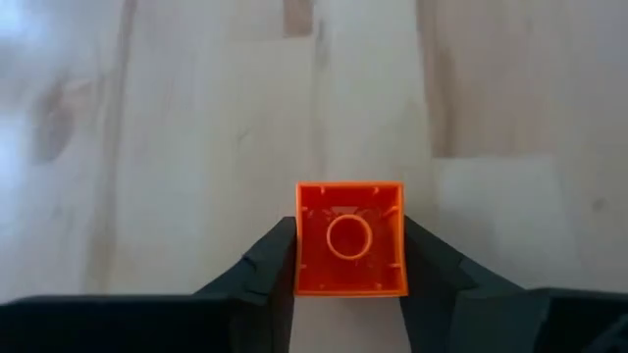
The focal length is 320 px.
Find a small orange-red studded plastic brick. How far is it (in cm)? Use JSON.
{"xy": [349, 212], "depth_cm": 8.7}
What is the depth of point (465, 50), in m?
0.114
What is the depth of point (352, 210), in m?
0.088
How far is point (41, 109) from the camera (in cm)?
12.3
